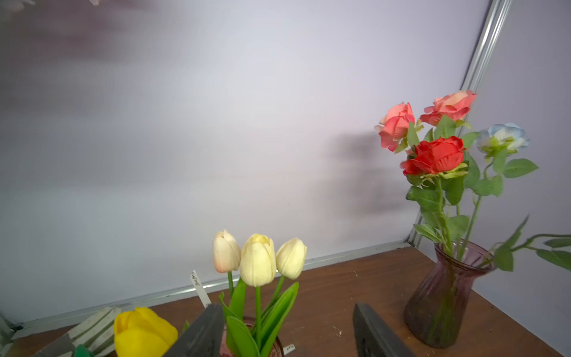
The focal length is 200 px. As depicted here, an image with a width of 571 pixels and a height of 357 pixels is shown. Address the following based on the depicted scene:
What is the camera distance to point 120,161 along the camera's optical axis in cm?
38.7

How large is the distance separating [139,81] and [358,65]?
17.39 inches

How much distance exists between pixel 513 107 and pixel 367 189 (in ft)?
1.322

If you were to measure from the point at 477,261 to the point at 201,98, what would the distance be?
23.24 inches

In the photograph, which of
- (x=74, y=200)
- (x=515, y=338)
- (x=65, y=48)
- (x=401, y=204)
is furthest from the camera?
(x=401, y=204)

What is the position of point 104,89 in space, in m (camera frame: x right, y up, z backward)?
(-0.305, 0.163, -0.337)

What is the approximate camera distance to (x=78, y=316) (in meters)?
0.469

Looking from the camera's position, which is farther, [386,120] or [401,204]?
[401,204]

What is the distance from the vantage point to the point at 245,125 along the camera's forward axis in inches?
16.93

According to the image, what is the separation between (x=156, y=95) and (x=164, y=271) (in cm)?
39.0

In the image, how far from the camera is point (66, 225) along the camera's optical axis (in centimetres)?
40.5

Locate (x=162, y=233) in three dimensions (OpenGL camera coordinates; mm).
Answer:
(-290, -89, -472)

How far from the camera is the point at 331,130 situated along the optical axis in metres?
0.497

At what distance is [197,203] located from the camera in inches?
18.46

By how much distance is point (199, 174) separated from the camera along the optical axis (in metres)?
0.443

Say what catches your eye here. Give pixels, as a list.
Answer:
- yellow bud (142,333)

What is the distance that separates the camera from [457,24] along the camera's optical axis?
0.495 m

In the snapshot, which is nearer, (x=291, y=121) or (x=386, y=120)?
(x=386, y=120)
